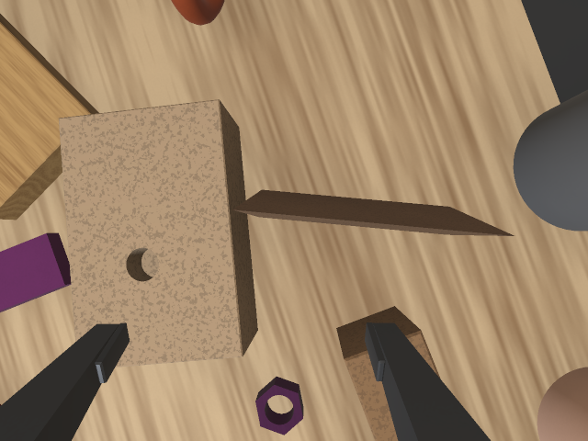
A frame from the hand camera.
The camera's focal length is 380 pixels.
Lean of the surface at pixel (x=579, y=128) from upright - 0 degrees
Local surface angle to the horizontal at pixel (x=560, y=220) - 90 degrees
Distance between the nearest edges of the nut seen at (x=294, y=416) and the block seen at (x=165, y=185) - 23 millimetres
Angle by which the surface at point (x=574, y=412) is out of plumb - 1 degree
